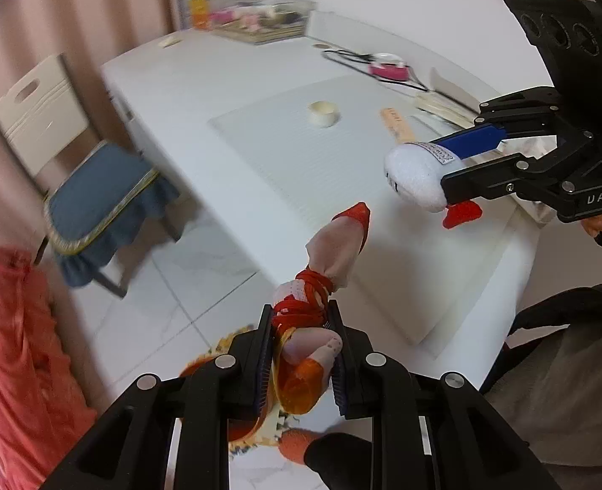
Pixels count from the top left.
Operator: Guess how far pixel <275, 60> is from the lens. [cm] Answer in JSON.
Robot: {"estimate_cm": 49.9}
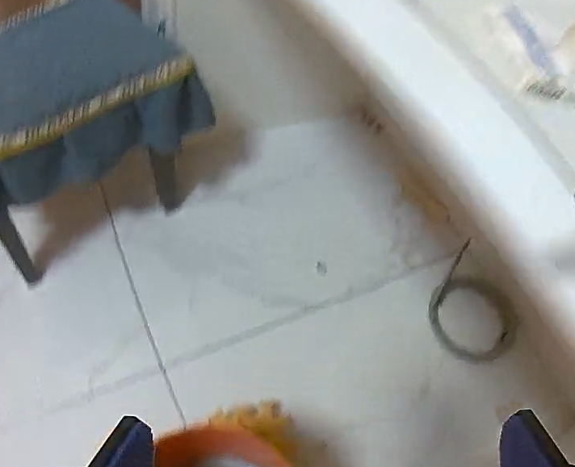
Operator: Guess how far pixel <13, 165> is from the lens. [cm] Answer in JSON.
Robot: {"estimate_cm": 70.9}
